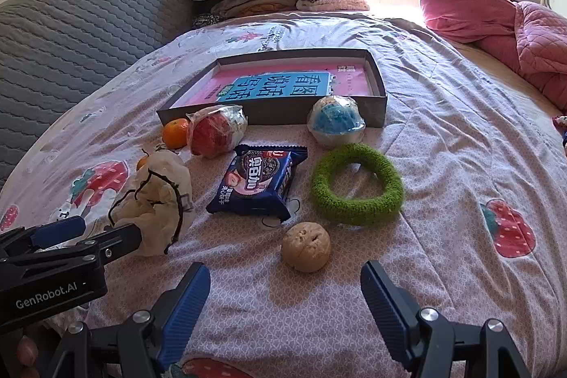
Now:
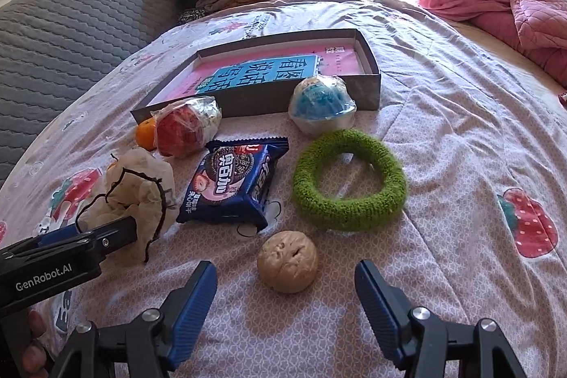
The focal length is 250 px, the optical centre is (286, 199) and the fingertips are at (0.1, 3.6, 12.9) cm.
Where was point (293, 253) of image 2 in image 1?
[313, 238]
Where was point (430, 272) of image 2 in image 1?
[420, 260]
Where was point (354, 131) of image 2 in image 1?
[362, 145]
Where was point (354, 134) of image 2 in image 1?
[362, 147]
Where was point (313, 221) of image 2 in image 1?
[327, 216]
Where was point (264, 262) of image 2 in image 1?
[288, 244]
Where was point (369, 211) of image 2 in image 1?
[373, 209]
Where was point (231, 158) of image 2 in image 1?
[259, 161]
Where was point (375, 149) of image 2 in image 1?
[379, 161]
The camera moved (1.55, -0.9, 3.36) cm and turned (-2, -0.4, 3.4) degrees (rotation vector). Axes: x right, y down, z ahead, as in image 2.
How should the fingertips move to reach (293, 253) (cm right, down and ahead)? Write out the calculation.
Same point in image 1: (313, 238)
Lens distortion: small
Corrected for the turn = (313, 238) rotated by (2, 0.4, -3.4) degrees = (317, 227)
Shift in y = 227 - 253 = -26 px
Pixels from centre = 227 - 199 = 28 px
Depth = (focal length × move down - pixels from centre × move ahead) / shift = (250 × (-0.9) - 28 × 3.36) / (-26) = (-225 - 94.08) / (-26) = -319.08 / (-26) = 12.3 cm
Right of the camera = (x - centre x) × depth / focal length = (293 - 286) × 12.3 / 250 = 0.3 cm
Down from the camera = (y - centre y) × depth / focal length = (253 - 199) × 12.3 / 250 = 2.7 cm
Offset = (right, down, depth) - fingertips = (0.3, 2.7, 12.3) - (0.1, 3.6, 12.9) = (0.2, -0.9, -0.6) cm
Between the fingers? maybe
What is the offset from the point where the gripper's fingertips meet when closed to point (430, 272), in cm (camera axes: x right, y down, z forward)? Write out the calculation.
Same point in image 1: (420, 260)
Lens distortion: too large to triangulate
Depth ≈ 11.8 cm
Right of the camera ≈ 8.0 cm
Down from the camera ≈ 4.0 cm
Offset = (right, down, depth) - fingertips = (8.0, 4.0, 11.8) - (0.1, 3.6, 12.9) = (7.9, 0.4, -1.1) cm
Between the fingers? no
